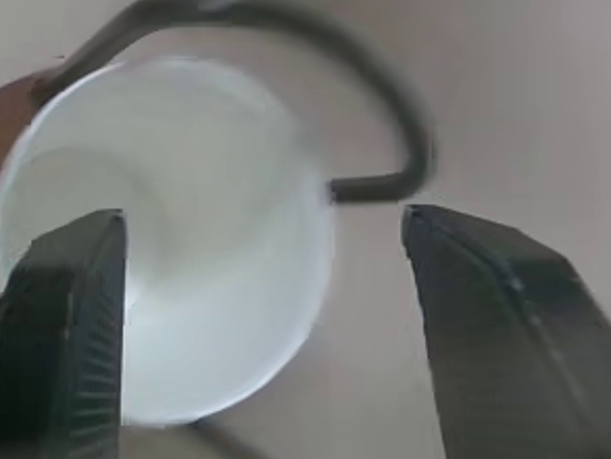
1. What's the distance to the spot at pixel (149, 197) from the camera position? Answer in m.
About 0.247 m
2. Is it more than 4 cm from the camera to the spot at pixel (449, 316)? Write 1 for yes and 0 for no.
1
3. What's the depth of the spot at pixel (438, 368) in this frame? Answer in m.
About 0.096 m
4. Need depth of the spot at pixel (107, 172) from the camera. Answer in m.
About 0.244 m
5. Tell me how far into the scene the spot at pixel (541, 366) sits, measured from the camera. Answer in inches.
About 2.8 in
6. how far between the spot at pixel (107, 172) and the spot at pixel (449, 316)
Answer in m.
About 0.172 m
